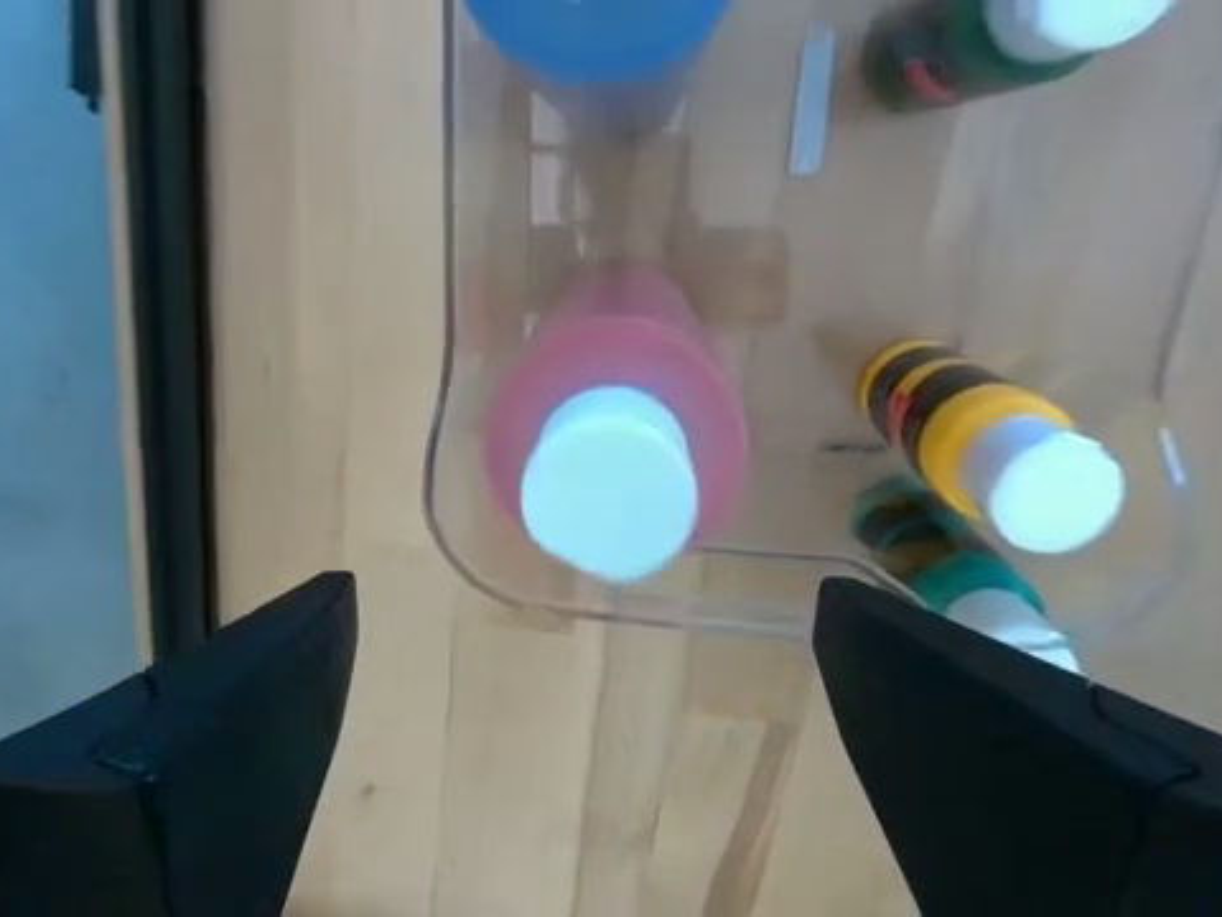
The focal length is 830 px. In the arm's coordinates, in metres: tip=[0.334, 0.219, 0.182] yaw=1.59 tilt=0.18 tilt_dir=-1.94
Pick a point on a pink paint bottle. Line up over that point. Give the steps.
Pink paint bottle: at (612, 459)
Going straight down, the gripper lands at: (593, 555)
Offset right in the picture ≈ 0.003 m
Offset up in the picture ≈ 0.015 m
Picture right, in the arm's axes = (cos(yaw), sin(yaw)) = (cos(1.59), sin(1.59)) = (-0.019, 1.000)
Picture up, in the arm's axes = (-sin(yaw), cos(yaw)) = (-1.000, -0.019)
Move = offset right * picture right + offset up * picture up = 0.003 * (-0.019, 1.000) + 0.015 * (-1.000, -0.019) = (-0.015, 0.003) m
Goal = tip + move = (0.334, 0.219) + (-0.015, 0.003) = (0.319, 0.222) m
Distance to move = sqrt((-0.015)^2 + 0.003^2) = 0.015 m
Lined up before the move (within 0.02 m)? 0.015 < 0.02, so yes
